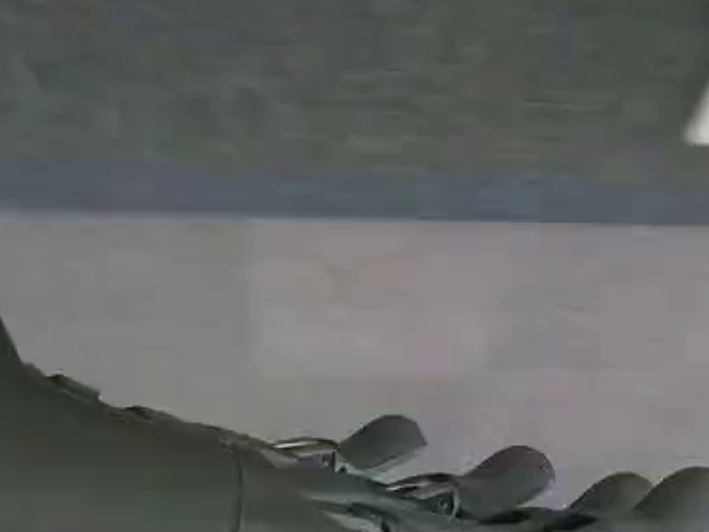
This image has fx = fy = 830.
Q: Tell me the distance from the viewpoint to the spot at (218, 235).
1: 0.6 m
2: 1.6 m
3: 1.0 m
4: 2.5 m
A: 2
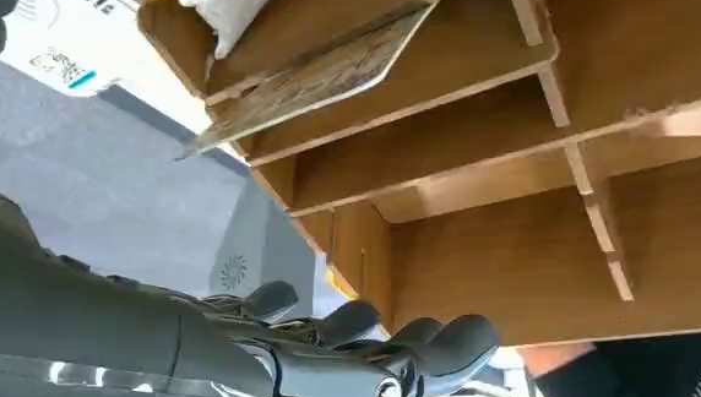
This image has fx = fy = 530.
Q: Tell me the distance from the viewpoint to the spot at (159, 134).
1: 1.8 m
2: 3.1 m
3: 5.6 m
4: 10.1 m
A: 1
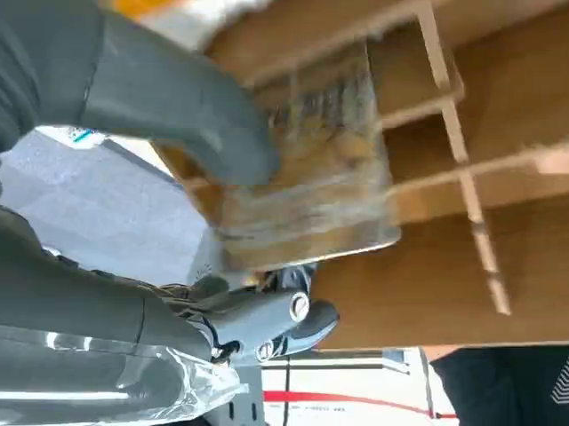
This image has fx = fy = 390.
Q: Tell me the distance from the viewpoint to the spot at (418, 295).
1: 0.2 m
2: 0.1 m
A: 1
